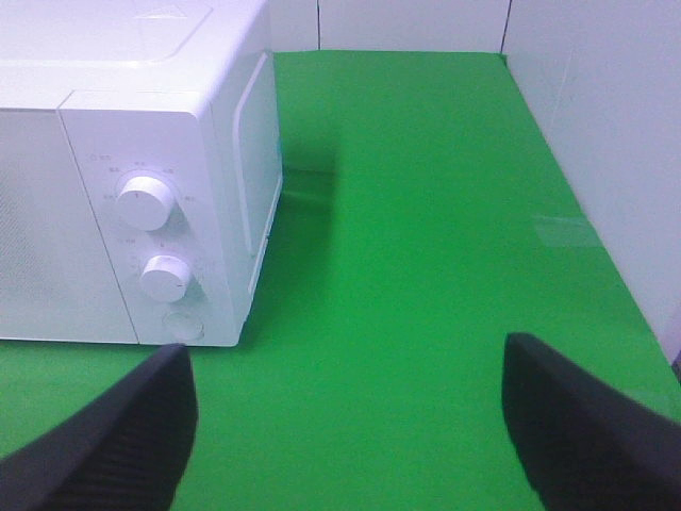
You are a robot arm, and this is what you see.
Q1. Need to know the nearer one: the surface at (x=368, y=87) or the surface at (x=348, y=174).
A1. surface at (x=348, y=174)

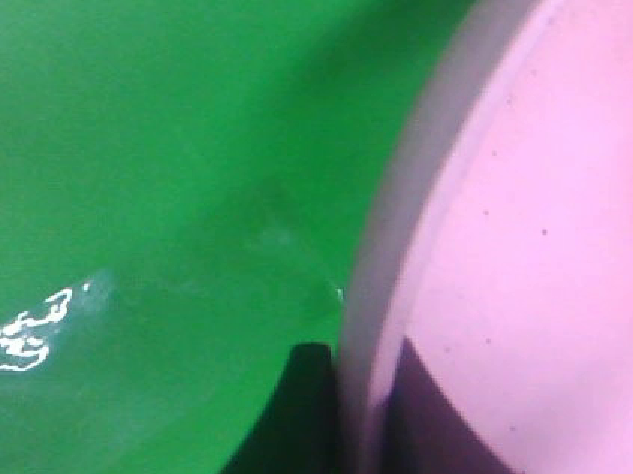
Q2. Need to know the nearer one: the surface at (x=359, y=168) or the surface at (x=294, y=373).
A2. surface at (x=294, y=373)

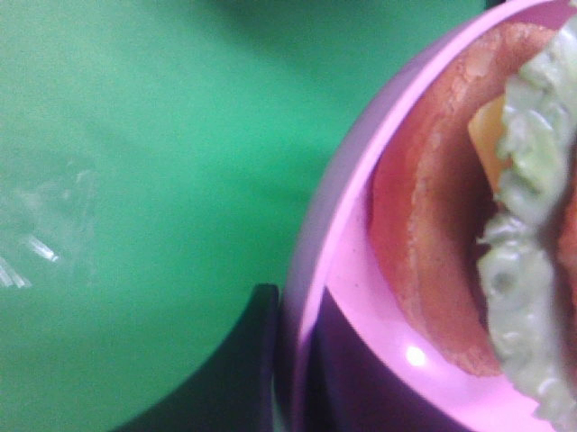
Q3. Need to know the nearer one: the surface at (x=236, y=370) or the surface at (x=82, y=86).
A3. surface at (x=236, y=370)

